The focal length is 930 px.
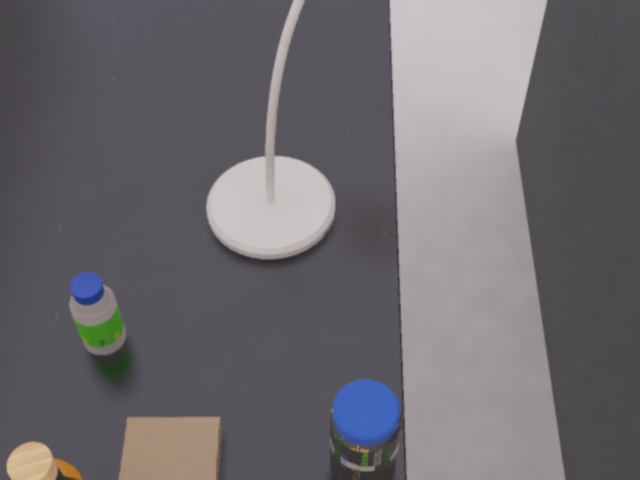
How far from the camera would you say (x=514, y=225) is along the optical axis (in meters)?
2.060

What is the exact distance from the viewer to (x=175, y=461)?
2.785 feet

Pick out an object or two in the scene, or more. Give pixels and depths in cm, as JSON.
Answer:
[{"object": "bottle", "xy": [96, 314], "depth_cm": 89.5}]

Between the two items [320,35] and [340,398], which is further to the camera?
[320,35]

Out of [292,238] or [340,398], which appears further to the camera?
[292,238]

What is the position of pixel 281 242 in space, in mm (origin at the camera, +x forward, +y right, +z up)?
(1012, -42, -3)

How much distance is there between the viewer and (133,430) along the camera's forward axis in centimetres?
86.8

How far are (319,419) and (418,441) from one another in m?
0.886

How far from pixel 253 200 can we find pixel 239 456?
0.303m

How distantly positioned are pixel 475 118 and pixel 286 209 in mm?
1323

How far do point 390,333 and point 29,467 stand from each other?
0.433 m

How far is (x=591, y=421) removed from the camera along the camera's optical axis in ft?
4.995

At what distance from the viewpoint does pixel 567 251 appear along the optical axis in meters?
1.699

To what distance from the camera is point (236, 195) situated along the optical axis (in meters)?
1.054

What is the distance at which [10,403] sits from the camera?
2.998ft

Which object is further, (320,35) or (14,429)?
(320,35)

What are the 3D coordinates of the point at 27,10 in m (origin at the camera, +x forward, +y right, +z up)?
(1.290, -0.406, 0.319)

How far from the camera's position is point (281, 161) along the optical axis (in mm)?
1085
